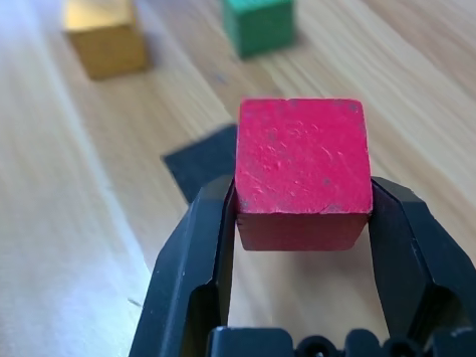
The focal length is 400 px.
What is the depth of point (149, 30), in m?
0.286
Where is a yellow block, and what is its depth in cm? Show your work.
Position in the image: (101, 20)
Edges: (71, 41), (137, 24)
Apparent size = √((137 − 71)² + (41 − 24)²) = 68 px
Physical size ≈ 3.9 cm
Depth = focal length × physical size / apparent size = 400 × 3.9 / 68 = 22.9 cm
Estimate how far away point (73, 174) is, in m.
0.224
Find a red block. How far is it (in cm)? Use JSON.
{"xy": [302, 178], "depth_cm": 11.8}
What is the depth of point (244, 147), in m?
0.122
